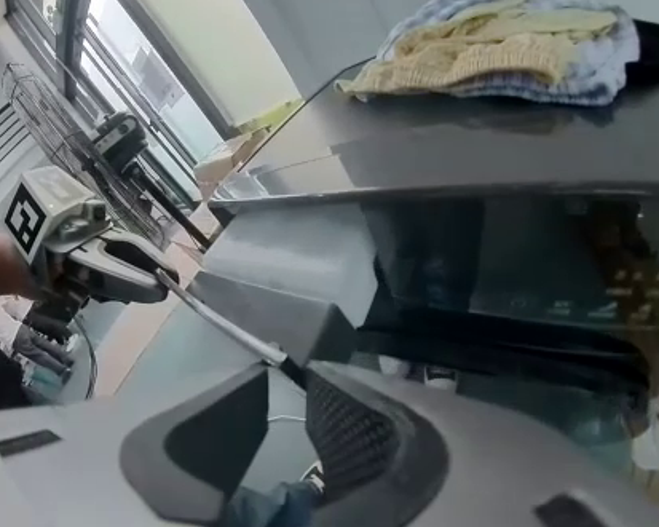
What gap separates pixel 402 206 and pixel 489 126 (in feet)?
0.239

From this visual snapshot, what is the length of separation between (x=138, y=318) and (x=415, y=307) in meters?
2.534

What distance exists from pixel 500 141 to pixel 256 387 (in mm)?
166

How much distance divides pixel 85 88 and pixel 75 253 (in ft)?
11.446

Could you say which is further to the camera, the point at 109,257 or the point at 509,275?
the point at 109,257

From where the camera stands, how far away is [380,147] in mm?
153

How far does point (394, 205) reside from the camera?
12.4 cm

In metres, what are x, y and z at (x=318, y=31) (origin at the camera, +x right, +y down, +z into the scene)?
(-0.004, -0.756, 0.593)

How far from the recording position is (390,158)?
13.9cm

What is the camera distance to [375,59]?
208 mm

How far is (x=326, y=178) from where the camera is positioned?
159mm

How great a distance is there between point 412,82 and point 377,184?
104 millimetres

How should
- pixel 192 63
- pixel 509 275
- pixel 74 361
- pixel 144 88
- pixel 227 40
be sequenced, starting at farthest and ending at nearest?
pixel 74 361 > pixel 144 88 > pixel 192 63 > pixel 227 40 > pixel 509 275

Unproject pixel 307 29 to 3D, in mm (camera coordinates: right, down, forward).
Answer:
(-41, -775, 596)

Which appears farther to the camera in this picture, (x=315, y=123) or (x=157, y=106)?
(x=157, y=106)

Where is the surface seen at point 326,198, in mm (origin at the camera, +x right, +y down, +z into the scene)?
(-1, -40, 147)

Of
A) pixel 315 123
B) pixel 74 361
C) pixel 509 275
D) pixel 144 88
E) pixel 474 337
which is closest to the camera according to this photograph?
pixel 509 275

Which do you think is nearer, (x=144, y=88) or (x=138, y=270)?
(x=138, y=270)

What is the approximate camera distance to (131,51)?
1.085 metres

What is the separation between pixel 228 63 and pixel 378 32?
1066mm

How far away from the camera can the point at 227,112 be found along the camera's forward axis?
4.766ft

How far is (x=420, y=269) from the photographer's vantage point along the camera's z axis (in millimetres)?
153

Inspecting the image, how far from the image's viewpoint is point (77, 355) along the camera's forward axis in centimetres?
220.7
